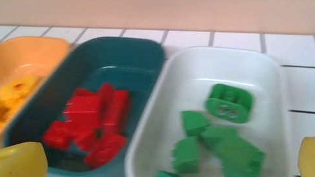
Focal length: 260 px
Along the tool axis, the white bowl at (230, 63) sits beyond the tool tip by twenty-nine centimetres.
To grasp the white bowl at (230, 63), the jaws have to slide right.
